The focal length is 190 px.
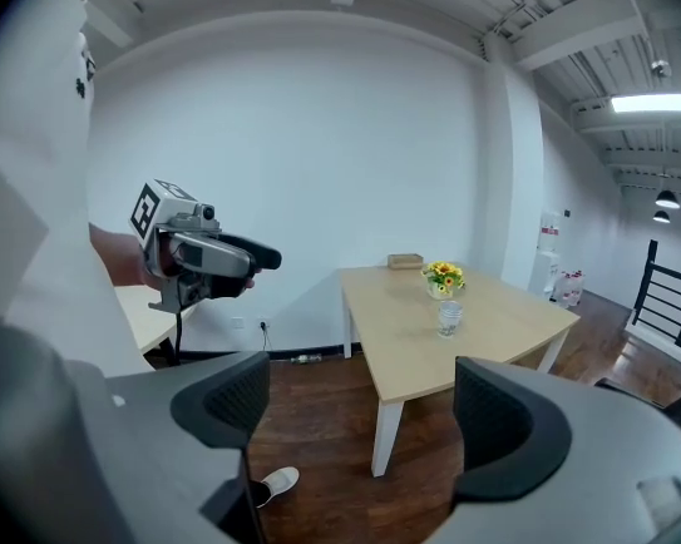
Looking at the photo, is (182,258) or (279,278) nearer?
(182,258)

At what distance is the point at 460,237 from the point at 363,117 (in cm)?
118.2

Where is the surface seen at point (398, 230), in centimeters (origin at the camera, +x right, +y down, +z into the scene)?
(41.0, -30.0, 128.7)

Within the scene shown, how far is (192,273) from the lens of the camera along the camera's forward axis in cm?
22.1

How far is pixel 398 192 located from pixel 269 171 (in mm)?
865

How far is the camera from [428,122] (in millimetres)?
1062

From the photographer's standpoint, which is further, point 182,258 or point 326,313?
point 326,313

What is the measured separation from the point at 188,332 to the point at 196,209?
1646mm

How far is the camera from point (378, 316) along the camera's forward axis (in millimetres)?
708

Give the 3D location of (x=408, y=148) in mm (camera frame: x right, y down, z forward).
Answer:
(459, -861, 1115)

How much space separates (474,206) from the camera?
51.05 inches

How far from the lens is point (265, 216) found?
3.795 ft

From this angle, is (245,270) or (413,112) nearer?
(245,270)

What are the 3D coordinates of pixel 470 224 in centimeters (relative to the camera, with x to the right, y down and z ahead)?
(108.7, -39.2, 134.3)

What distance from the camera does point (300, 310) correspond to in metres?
1.384

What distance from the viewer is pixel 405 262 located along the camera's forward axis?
124.1cm

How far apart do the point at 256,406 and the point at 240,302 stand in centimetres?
143.3

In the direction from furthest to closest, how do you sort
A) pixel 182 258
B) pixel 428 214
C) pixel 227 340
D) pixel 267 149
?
pixel 227 340
pixel 428 214
pixel 267 149
pixel 182 258

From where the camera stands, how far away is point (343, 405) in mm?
1088

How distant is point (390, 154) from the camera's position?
1120 millimetres

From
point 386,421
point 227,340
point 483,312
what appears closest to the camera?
point 386,421

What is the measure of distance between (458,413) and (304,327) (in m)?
1.455

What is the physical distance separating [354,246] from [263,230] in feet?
2.005
